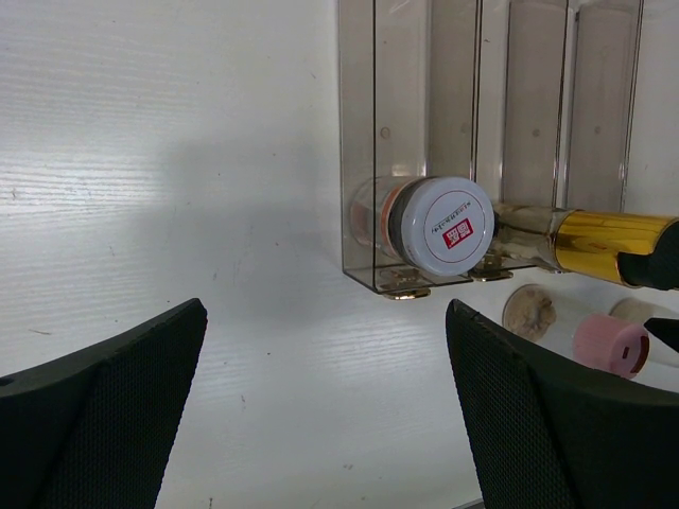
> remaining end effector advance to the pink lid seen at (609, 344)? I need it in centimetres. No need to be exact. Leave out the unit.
7
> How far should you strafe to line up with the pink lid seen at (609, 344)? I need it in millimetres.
right: 211
